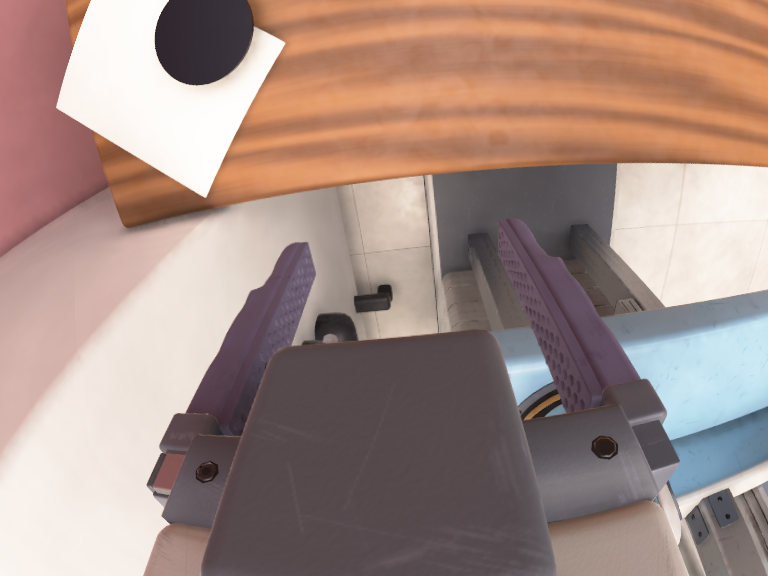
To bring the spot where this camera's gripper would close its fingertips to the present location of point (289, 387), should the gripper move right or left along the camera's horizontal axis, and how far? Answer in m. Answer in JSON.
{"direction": "left", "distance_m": 0.020}

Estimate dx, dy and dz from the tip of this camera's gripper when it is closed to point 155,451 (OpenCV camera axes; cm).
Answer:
(-20.7, 16.0, 11.5)

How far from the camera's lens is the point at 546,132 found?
0.39 metres

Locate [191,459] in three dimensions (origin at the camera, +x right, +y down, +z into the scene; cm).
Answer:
(-3.6, 3.2, 6.2)

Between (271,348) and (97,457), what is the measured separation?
226mm

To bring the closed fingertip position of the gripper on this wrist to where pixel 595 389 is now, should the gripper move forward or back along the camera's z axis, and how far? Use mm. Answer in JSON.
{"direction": "back", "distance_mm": 92}

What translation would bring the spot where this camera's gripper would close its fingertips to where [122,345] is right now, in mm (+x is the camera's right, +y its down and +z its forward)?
(-219, 64, 99)

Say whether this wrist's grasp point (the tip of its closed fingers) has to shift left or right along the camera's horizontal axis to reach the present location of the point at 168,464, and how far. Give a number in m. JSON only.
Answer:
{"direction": "left", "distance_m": 0.055}

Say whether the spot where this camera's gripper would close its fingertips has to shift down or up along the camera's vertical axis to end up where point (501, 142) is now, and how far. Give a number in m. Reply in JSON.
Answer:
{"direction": "up", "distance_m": 0.143}

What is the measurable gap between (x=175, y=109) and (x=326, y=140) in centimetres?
18.8

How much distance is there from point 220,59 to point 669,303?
5.835 feet

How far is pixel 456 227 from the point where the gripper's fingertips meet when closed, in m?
0.89

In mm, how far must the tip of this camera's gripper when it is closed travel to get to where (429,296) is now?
1252

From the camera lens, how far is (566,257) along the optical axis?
106.1 cm

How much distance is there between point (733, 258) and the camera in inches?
49.37

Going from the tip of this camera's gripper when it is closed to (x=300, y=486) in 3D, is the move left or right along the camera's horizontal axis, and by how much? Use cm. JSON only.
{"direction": "left", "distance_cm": 1.7}

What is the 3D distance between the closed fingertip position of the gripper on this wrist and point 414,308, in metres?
1.28

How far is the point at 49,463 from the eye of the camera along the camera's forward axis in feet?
0.56

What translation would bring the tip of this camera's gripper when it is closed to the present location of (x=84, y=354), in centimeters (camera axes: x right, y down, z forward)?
(-22.6, 6.6, 5.7)

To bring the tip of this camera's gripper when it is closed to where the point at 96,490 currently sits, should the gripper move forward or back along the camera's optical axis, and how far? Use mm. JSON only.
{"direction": "forward", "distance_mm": 36}
